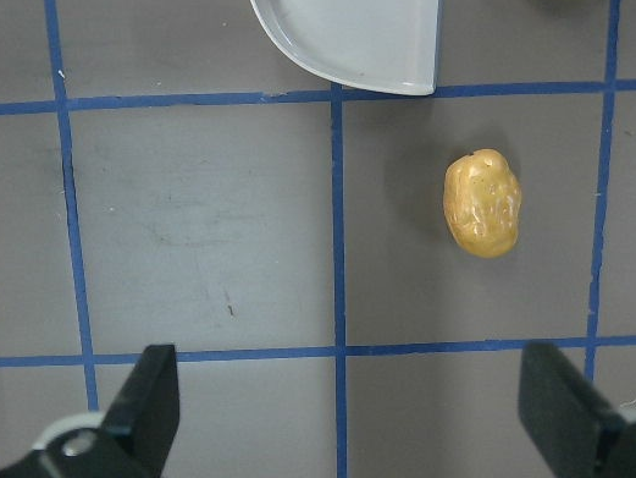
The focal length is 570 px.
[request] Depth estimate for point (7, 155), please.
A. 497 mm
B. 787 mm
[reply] A
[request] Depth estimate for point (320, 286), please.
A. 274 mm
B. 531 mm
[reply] B
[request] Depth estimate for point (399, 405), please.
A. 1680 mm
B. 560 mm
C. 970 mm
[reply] B
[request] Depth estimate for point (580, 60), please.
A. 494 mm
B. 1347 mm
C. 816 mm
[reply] A
